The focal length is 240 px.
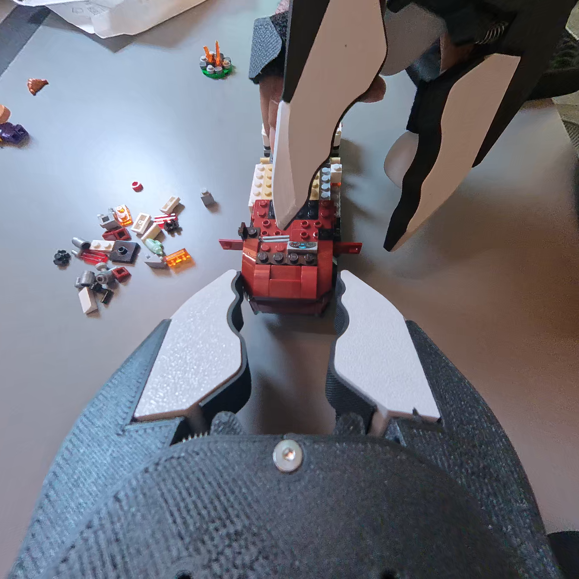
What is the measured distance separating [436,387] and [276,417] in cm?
10.0

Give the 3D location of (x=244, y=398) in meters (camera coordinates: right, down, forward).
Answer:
(-0.014, 0.034, 0.077)

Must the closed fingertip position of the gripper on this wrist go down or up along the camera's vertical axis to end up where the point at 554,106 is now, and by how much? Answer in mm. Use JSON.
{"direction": "up", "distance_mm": 172}

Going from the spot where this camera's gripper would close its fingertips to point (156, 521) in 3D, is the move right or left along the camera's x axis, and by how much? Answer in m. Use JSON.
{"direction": "left", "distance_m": 0.022}

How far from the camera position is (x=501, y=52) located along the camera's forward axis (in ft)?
0.315

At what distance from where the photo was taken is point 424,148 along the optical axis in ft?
0.400

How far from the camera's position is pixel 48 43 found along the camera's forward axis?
27.3cm

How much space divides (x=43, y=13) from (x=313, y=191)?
0.435 meters

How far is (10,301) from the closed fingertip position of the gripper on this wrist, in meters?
0.191

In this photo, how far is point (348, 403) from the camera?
70 mm

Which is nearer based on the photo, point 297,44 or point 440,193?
point 297,44

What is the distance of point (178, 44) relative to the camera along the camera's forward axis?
0.275 metres

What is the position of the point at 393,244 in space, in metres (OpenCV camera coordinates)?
(0.063, -0.027, 0.147)

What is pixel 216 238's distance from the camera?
0.185 meters

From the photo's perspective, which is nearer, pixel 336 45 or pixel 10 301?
pixel 336 45

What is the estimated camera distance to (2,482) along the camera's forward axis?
129mm

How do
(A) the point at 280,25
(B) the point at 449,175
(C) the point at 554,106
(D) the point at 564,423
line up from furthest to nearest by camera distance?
(C) the point at 554,106, (D) the point at 564,423, (B) the point at 449,175, (A) the point at 280,25

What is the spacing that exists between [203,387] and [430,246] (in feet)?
0.608

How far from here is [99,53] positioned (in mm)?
268

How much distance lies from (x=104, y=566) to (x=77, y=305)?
175mm

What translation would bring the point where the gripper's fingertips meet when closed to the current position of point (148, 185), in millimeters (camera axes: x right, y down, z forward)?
(-117, -78, 58)

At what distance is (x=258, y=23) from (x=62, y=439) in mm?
230

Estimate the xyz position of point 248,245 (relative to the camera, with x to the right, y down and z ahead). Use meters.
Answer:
(-0.022, -0.024, 0.133)

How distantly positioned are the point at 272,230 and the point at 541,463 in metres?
0.200

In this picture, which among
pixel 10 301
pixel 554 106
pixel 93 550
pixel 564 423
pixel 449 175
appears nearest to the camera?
pixel 93 550

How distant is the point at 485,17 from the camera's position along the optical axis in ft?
0.292

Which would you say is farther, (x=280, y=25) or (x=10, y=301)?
(x=10, y=301)
